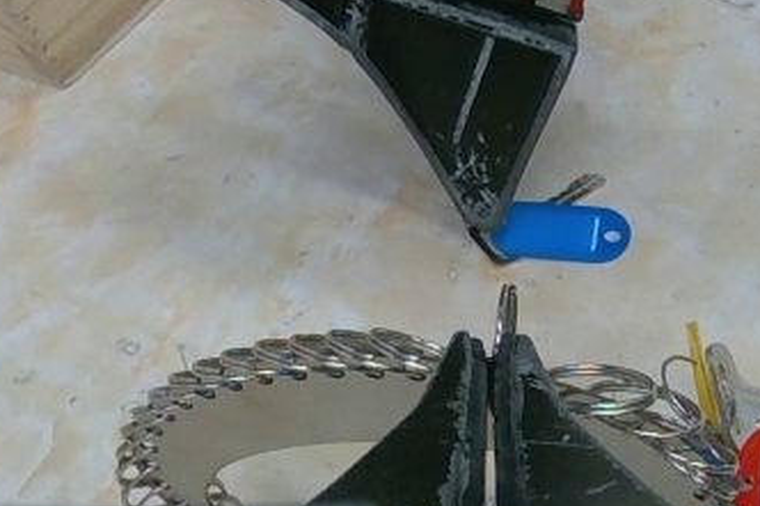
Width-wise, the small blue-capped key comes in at 1.9 centimeters.
